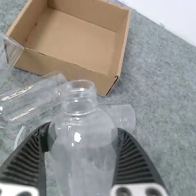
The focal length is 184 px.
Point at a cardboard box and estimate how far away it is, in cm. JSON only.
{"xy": [65, 67], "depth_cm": 24.8}
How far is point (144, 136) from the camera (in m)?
0.271
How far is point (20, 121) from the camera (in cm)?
23.7
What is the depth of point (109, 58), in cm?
33.2
